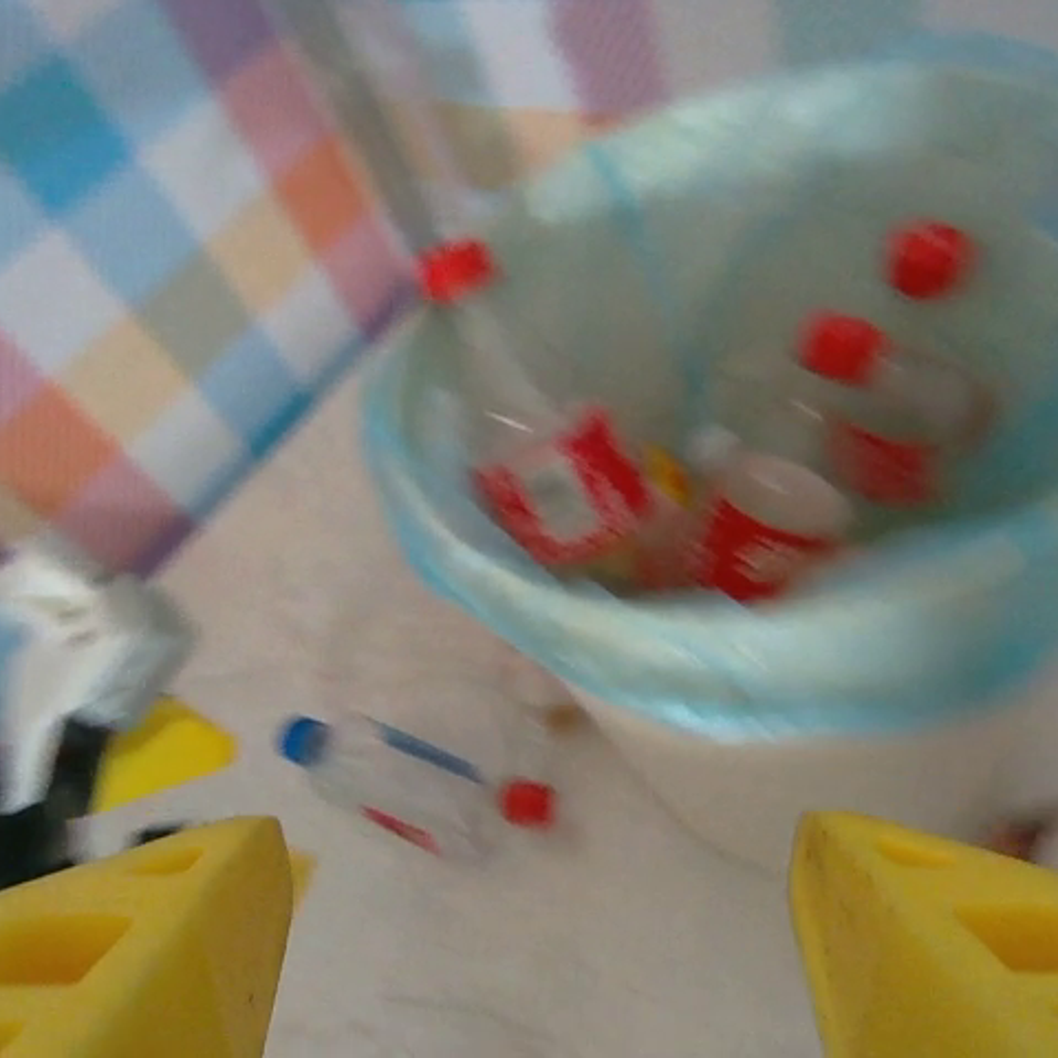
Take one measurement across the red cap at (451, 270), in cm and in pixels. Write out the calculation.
Physical size ~ 2.9 cm
Opposite edges: (421, 285), (488, 252)
Size in the image = sqrt((488 - 421)**2 + (285 - 252)**2) = 75 px
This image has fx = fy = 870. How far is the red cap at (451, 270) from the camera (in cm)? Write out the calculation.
Depth = focal length * physical size / size in the image = 870 * 2.9 / 75 = 33.6 cm
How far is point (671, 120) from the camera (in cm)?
36.9
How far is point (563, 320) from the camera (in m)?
0.40
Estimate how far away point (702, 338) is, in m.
0.42
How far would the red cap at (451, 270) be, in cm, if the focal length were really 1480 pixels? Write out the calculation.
Depth = focal length * physical size / size in the image = 1480 * 2.9 / 75 = 57.2 cm
